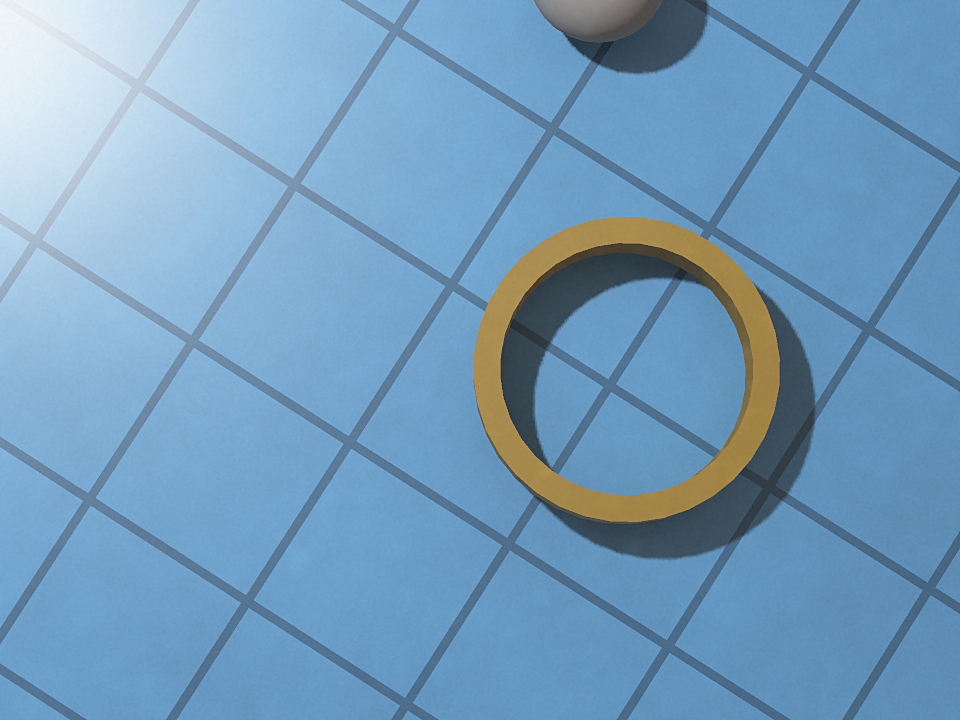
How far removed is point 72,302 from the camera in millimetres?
844

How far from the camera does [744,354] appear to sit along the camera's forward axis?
0.839 meters

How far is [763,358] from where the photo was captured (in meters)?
0.818

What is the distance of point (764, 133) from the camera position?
84.9 cm

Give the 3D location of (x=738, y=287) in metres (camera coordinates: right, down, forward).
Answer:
(0.078, -0.022, 0.820)

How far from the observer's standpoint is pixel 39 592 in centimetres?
83.7

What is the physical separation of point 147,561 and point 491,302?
0.437 ft

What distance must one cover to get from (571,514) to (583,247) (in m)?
0.083

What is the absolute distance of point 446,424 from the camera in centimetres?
84.1

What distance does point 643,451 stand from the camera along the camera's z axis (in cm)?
84.0

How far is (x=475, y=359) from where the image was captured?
0.819 metres

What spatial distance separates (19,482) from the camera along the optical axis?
0.840m

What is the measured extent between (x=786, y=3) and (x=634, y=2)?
61mm

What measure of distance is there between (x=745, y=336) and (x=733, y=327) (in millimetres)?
17

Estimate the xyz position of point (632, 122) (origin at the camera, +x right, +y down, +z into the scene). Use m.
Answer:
(0.047, -0.074, 0.849)

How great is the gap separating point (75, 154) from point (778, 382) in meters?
0.229

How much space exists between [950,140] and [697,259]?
0.093 meters

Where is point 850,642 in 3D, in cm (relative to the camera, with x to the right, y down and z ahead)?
(11.3, 8.6, 83.5)
